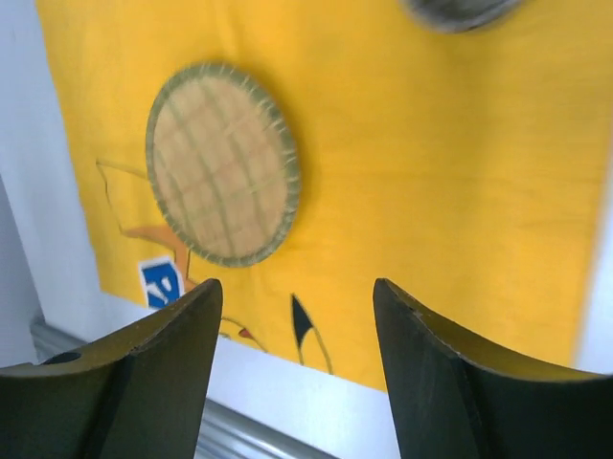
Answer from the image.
I'd like to know which is nearer the camera: the placemat at pixel (431, 191) or the spot at pixel (121, 25).
The placemat at pixel (431, 191).
I'd like to know which is nearer the camera: the spot at pixel (304, 109) or the spot at pixel (32, 439).
The spot at pixel (32, 439).
I'd like to know which is nearer the camera: the spot at pixel (307, 196) or the spot at pixel (146, 220).
The spot at pixel (307, 196).
I'd like to know which is nearer the camera: the spot at pixel (445, 220) or the spot at pixel (160, 414).
The spot at pixel (160, 414).
How far is the spot at pixel (146, 220) from the placemat at pixel (431, 191), in cm?
32.3 centimetres.
